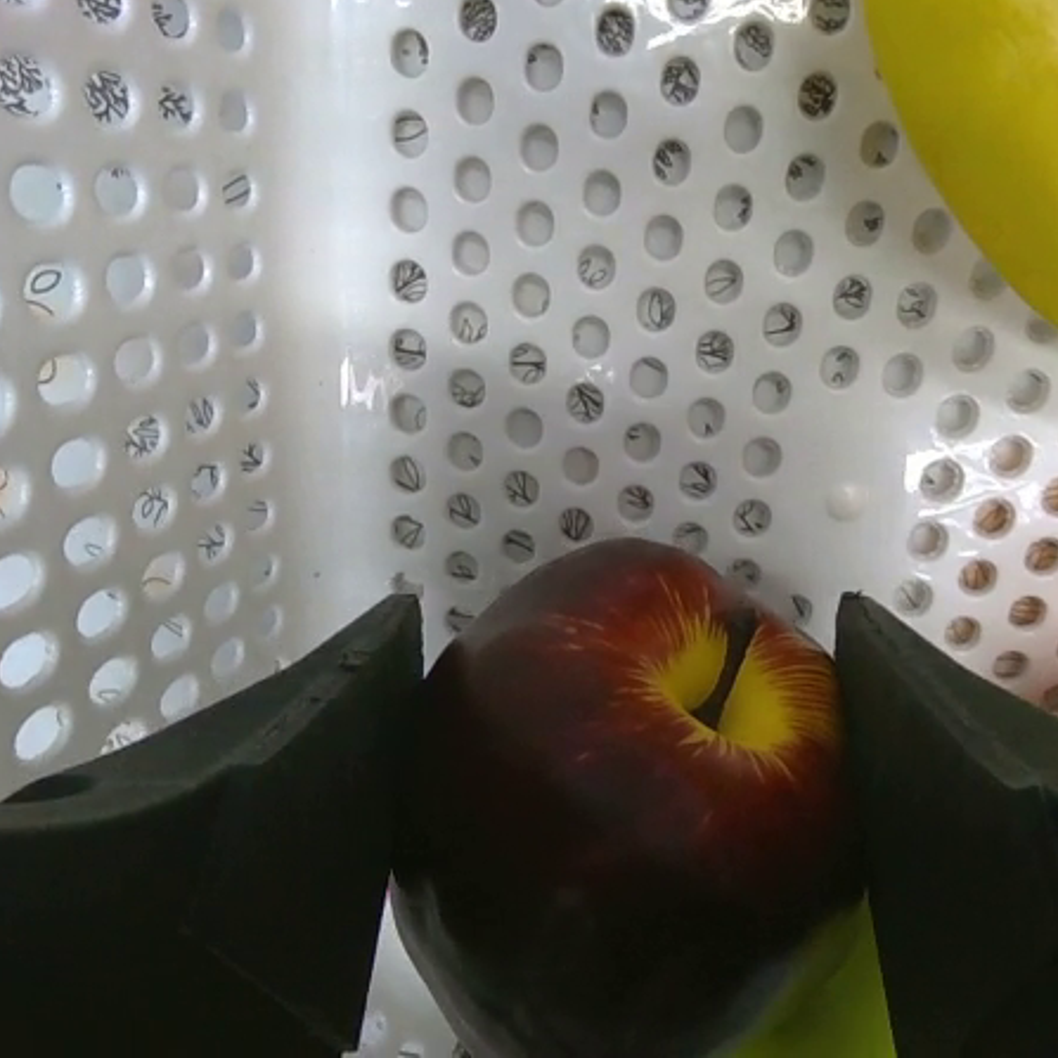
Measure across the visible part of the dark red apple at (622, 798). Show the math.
Real span ≈ 5.7 cm
Edges: (403, 798), (848, 798)
Span in pixels = 848 − 403 = 445 px
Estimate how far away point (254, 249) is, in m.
0.15
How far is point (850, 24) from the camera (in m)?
0.14
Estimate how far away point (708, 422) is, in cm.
16.7
